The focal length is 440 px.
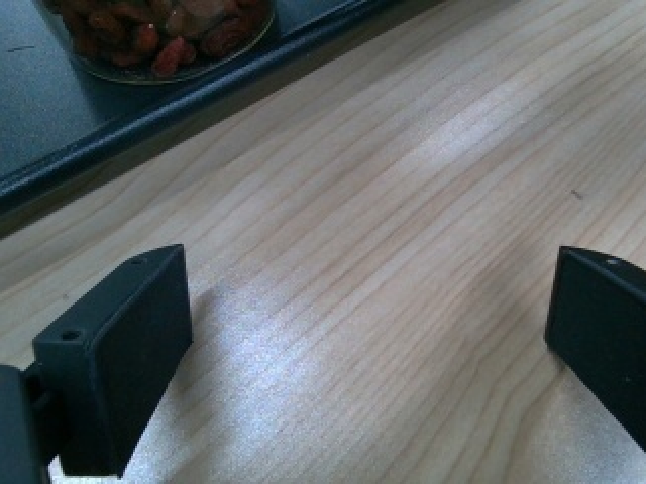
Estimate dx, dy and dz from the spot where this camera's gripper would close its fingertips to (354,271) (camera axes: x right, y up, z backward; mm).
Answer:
(-4, -1, 3)

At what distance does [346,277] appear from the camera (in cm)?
10.9

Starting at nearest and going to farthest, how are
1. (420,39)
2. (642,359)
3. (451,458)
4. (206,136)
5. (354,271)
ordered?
(642,359) < (451,458) < (354,271) < (206,136) < (420,39)

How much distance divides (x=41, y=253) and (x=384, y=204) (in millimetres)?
91

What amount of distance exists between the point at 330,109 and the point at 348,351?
0.252 feet

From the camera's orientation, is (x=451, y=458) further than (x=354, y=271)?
No

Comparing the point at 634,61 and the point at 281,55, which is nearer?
the point at 281,55

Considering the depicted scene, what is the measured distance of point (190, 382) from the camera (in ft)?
0.317

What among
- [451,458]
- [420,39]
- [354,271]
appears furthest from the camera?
[420,39]

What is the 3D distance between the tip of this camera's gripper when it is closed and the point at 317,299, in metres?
0.016

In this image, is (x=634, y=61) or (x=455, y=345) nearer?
(x=455, y=345)

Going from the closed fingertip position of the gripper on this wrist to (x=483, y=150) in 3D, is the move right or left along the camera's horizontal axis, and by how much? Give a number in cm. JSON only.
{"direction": "right", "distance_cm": 3.6}

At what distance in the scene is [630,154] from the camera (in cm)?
12.9

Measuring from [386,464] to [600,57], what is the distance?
0.152 metres

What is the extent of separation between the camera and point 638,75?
0.146 m

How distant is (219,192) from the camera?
0.399 feet

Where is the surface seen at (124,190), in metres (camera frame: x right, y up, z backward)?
(-0.056, 0.014, -0.122)

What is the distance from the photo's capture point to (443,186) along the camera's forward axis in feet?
0.402

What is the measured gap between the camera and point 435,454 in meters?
0.089

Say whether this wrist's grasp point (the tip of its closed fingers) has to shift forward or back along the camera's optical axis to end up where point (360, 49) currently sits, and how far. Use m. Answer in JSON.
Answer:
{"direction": "forward", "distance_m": 0.041}

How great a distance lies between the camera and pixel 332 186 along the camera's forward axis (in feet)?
0.402

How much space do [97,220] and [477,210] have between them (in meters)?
0.102

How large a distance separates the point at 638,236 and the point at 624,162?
0.026m

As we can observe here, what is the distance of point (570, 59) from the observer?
15.0 cm

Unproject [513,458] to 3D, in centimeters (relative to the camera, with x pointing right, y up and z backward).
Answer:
(3.9, -4.4, -8.8)

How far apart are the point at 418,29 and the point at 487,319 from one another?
111mm

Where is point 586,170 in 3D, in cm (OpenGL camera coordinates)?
(7.7, 2.1, -12.5)
